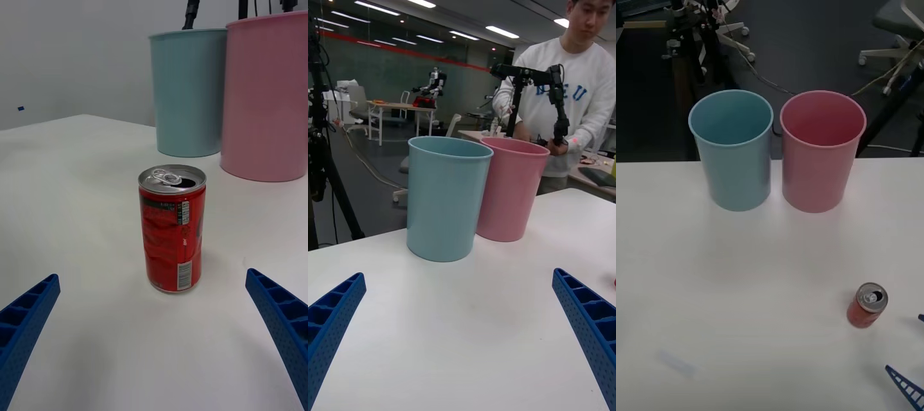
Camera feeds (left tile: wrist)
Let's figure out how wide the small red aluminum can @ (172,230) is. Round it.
about 5 centimeters
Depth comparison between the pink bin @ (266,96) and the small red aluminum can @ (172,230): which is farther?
the pink bin
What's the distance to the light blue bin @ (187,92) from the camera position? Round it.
about 46 centimeters
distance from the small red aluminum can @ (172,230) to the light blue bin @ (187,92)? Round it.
about 36 centimeters
